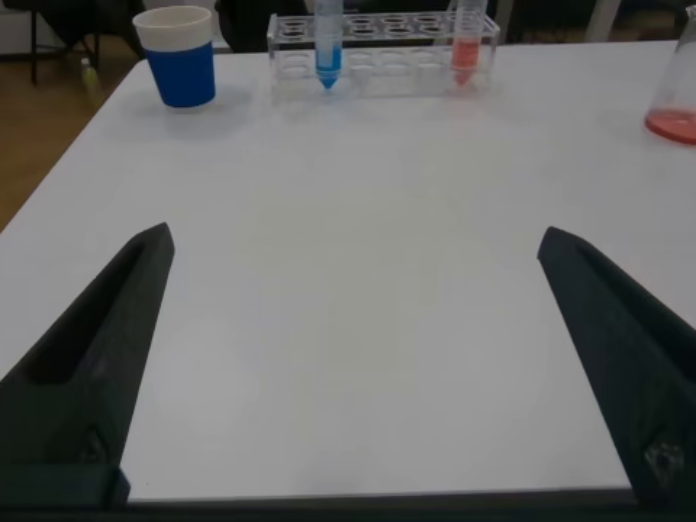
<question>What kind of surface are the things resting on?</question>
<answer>A plain white tabletop</answer>
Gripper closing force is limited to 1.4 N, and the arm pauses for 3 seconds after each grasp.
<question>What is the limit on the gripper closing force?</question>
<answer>1.4 N</answer>
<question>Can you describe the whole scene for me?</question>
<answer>A white table is seen from between two dark gripper fingers, with most of its surface empty. Toward the far side are a blue and white cup, a clear rack holding a tube of blue liquid and a tube of red liquid, and a clear container with red liquid at the right edge. Dark furniture and a brown floor are visible in the background.</answer>
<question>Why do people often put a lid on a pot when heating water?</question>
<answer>A lid traps heat and steam, so the water boils sooner.</answer>
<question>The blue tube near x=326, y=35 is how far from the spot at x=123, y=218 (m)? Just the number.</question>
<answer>0.274</answer>
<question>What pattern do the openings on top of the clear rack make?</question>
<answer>Rows of round holes</answer>
